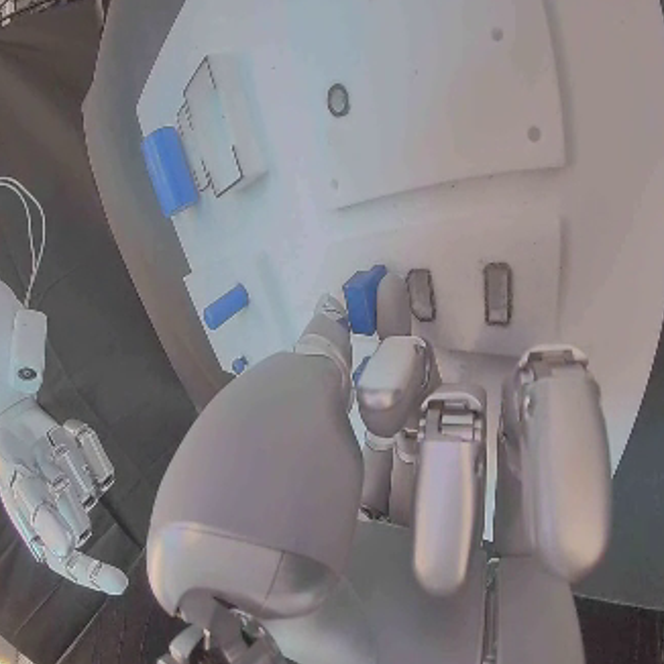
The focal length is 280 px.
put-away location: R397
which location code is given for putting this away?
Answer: R397
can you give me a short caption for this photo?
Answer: robot hand working at an assembly board
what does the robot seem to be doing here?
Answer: fitting parts into a board
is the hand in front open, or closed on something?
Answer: it looks closed, with its fingertips pinching something.
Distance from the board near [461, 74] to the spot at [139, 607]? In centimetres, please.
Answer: 126.9
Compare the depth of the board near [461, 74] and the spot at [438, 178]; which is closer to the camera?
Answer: board near [461, 74]
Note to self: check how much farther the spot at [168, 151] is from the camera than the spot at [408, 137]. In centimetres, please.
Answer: 9.2
